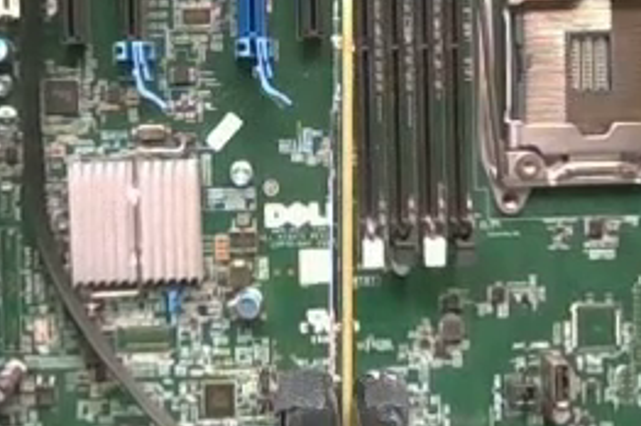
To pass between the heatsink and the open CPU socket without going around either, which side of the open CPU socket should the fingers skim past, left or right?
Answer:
left
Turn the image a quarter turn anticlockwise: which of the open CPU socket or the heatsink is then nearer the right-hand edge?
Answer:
the heatsink
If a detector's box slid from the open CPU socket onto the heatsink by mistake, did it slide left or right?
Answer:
left
